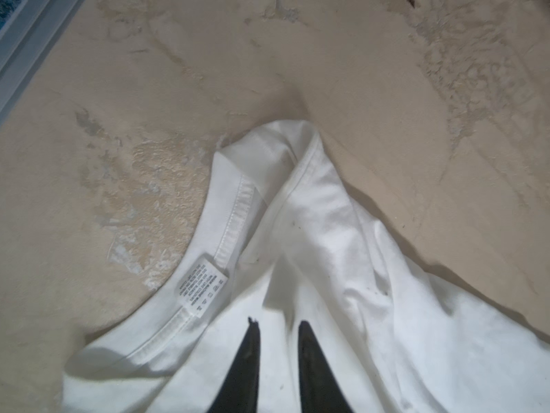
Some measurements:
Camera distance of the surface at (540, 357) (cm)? About 20.5 cm
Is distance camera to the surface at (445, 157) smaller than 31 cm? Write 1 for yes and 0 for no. 1
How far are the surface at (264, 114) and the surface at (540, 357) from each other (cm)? About 31.0 cm
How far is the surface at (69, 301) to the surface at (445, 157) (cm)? About 28.0 cm
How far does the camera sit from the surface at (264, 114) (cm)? About 15.6 cm
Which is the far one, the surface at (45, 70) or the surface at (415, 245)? The surface at (415, 245)
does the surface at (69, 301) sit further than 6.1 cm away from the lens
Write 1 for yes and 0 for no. 1
